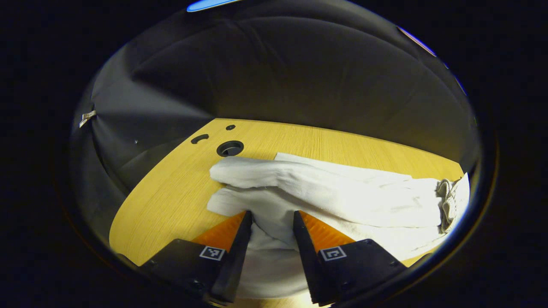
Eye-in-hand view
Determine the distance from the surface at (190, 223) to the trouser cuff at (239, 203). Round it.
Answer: approximately 7 centimetres
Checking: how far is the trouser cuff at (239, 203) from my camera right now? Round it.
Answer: approximately 15 centimetres
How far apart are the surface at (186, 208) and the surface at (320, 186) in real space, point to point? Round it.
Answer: approximately 17 centimetres
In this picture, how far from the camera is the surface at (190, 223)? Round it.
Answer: approximately 13 centimetres
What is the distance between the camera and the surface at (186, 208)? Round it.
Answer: approximately 15 centimetres
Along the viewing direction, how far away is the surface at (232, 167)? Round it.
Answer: approximately 14 centimetres
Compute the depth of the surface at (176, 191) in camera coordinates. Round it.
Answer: approximately 17 centimetres
